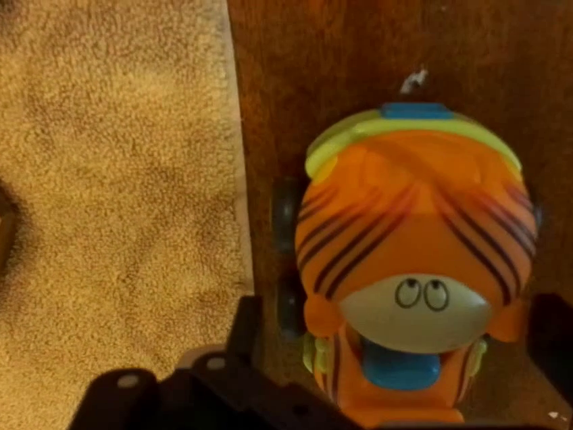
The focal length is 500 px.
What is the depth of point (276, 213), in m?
0.180
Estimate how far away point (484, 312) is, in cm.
14.9
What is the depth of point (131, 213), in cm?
20.0
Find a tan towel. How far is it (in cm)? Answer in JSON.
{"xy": [82, 95], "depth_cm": 17.6}
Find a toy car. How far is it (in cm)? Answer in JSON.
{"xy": [406, 228], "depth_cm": 14.6}
